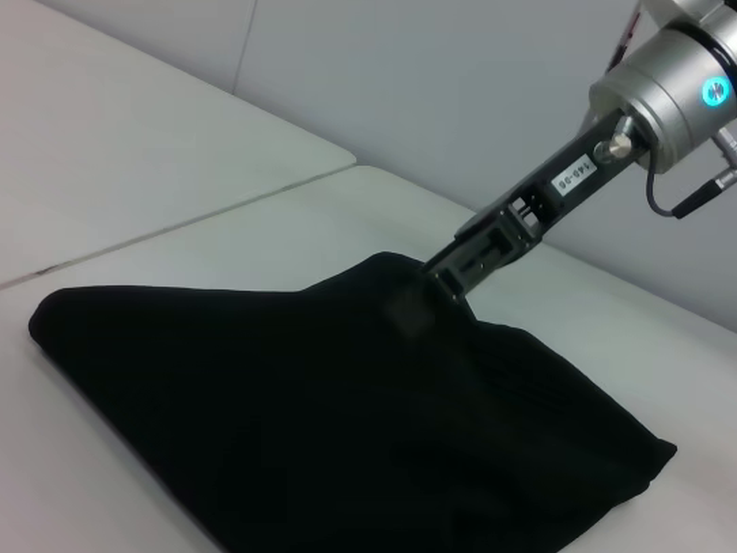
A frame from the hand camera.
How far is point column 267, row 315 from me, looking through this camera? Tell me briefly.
Estimated at 51.3 cm.
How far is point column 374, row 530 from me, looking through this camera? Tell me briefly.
Estimated at 39.0 cm.
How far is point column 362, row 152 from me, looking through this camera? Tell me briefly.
Estimated at 92.4 cm.
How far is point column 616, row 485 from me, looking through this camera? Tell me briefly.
Estimated at 48.2 cm.
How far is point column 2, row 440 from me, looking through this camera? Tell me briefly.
Estimated at 36.4 cm.
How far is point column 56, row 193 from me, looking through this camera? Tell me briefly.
Estimated at 59.5 cm.
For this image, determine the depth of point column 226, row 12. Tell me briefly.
94.8 cm or so.
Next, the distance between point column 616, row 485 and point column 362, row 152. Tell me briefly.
It's about 53.3 cm.
